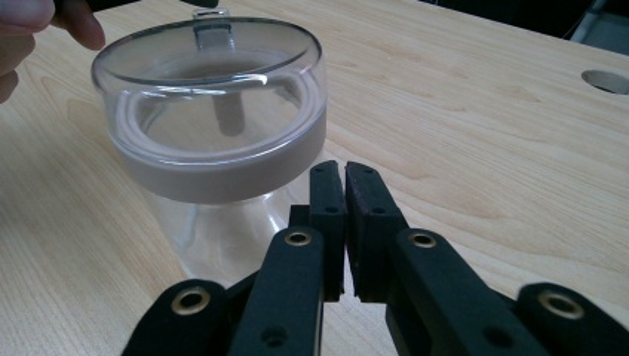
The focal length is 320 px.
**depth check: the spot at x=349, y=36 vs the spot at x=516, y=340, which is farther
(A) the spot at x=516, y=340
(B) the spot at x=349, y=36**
B

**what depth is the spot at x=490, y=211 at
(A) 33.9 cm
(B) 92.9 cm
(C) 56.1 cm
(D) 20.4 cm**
D

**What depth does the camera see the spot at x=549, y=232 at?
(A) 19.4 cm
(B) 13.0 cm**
A

